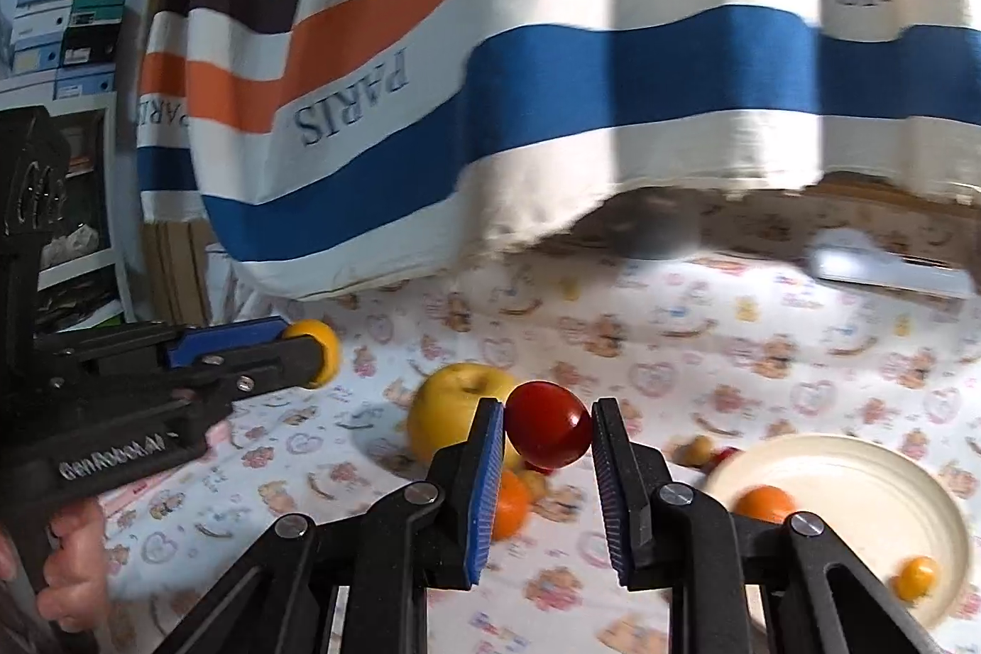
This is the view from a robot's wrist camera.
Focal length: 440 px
A robot must accept the correct claim about distance to the camera. Which does it accept: the orange located at 513,503 is nearer or the red tomato located at 549,426 is nearer? The red tomato is nearer.
If a point cloud filter discards everything nearer than a cutoff distance, which of the red tomato located at 549,426 or the orange located at 513,503 could survive while the other is cut? The orange.
